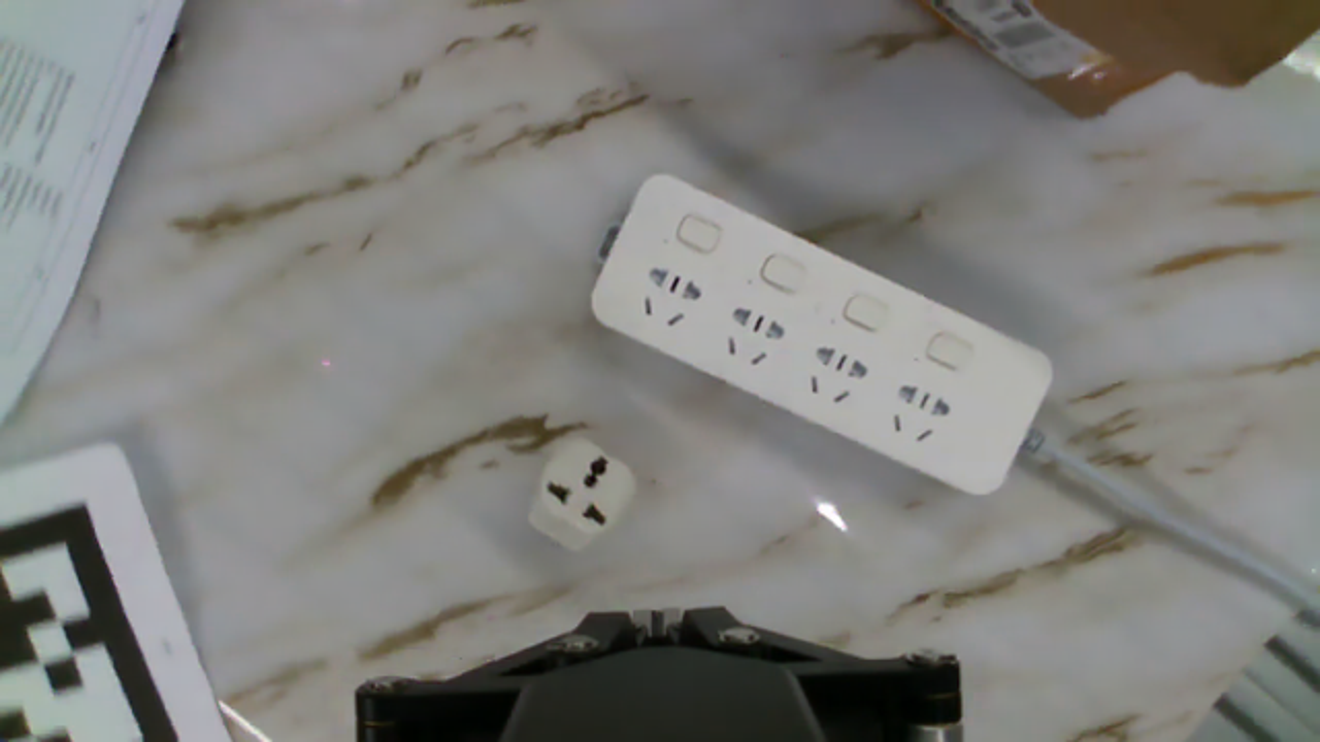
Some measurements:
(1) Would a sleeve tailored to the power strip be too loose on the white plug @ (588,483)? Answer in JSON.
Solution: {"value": "yes"}
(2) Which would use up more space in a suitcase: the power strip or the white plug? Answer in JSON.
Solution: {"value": "the power strip"}
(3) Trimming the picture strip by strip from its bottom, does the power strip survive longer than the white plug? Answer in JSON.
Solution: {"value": "yes"}
